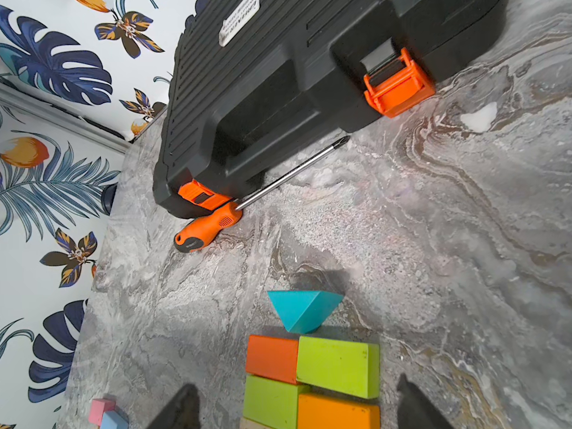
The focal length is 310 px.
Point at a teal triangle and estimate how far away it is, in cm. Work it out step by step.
Position in the image: (303, 309)
Edges: (305, 290), (305, 334)
Size in pixels = 334 - 290 = 44 px
True size ≈ 3.4 cm
Depth = focal length * true size / size in pixels = 310 * 3.4 / 44 = 24.0 cm
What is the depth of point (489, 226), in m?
0.18
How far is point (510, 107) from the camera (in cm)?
18.9
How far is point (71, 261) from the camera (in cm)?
72.9
